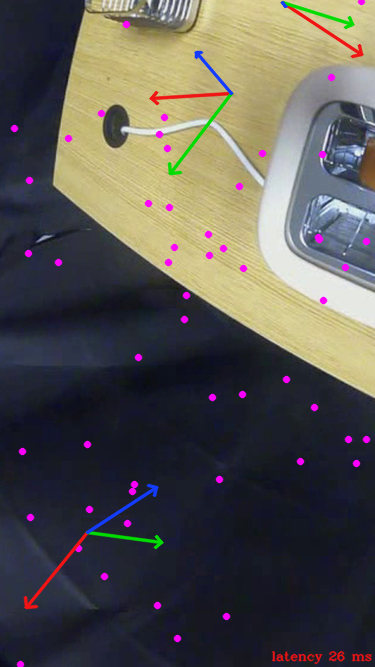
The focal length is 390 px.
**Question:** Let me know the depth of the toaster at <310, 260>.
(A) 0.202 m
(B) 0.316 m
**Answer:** A

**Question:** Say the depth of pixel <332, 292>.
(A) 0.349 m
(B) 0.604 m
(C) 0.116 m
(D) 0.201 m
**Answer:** D

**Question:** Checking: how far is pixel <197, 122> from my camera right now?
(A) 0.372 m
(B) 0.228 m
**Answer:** A

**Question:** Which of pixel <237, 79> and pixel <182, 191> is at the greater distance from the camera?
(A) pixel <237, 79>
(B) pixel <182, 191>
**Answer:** B

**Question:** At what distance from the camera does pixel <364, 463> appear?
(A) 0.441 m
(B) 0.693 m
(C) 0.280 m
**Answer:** B

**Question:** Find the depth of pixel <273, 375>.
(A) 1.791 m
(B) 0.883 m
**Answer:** B

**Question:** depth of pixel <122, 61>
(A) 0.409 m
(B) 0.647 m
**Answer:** A

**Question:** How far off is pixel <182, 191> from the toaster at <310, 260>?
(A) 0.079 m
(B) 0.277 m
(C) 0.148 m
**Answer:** B

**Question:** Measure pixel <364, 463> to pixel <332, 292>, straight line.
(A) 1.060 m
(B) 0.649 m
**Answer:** B

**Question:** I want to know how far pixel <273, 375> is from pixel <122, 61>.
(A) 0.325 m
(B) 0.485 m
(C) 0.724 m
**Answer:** C

